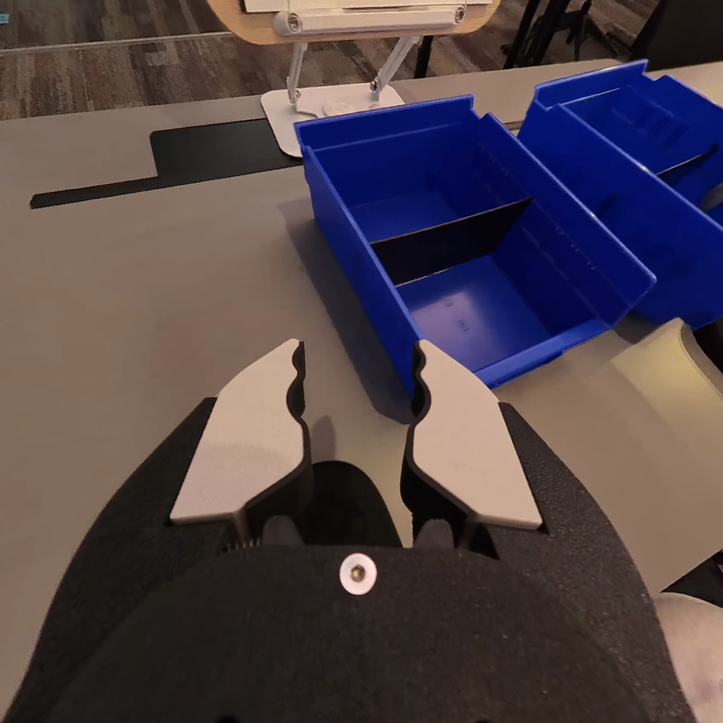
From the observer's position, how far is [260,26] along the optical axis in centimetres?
29.8

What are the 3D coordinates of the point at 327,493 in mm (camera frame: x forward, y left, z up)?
(236, 27, -102)

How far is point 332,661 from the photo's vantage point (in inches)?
1.60

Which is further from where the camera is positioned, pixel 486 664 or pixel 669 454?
pixel 669 454

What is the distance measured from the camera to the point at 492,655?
1.63 inches

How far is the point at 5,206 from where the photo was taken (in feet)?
1.118

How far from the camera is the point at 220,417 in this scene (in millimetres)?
84

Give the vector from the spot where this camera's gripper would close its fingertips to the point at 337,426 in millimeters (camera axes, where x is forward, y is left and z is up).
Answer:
(132, 21, -67)

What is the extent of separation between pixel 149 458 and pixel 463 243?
33.5 cm

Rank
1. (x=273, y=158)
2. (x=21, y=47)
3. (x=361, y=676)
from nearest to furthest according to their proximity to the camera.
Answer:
(x=361, y=676) < (x=273, y=158) < (x=21, y=47)

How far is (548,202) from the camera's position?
301mm

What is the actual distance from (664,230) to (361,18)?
14.31 inches

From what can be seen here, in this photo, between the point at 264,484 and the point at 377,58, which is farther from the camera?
the point at 377,58

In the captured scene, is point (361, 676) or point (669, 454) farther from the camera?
point (669, 454)

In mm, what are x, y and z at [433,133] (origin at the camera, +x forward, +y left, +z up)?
(355, -84, 267)

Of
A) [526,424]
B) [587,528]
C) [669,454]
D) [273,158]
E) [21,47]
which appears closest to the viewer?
[587,528]

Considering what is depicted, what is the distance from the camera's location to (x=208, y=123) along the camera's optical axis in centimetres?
43.8

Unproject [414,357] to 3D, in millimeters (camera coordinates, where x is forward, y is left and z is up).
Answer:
(126, -22, 2)

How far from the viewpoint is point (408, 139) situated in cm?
34.7

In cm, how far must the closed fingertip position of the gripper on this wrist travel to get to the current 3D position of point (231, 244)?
28.5

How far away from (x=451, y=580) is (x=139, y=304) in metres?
0.365

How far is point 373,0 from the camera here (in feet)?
1.016

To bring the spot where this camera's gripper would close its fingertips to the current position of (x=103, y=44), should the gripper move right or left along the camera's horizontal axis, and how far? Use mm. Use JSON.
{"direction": "left", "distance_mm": 1533}

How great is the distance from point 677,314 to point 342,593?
1.413 ft

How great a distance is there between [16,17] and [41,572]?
3353mm

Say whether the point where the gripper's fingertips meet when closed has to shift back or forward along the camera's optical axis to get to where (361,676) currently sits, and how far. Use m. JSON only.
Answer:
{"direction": "back", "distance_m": 0.105}

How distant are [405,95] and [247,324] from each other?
1.664 ft
